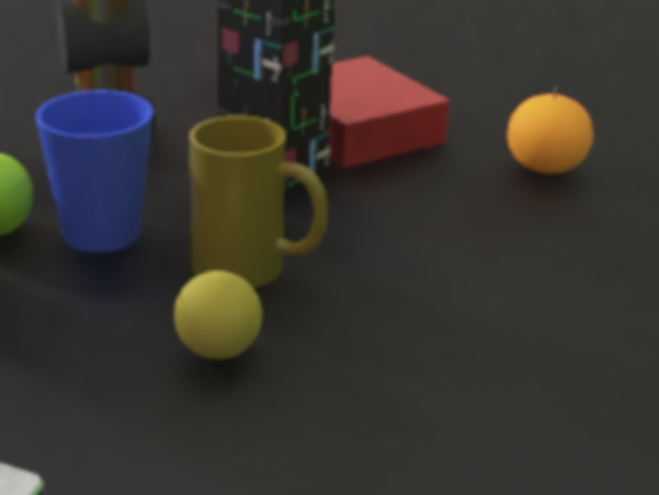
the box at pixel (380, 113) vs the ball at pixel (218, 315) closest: the ball
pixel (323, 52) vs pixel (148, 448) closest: pixel (148, 448)
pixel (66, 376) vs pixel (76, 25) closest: pixel (66, 376)
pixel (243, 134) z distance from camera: 0.857 meters
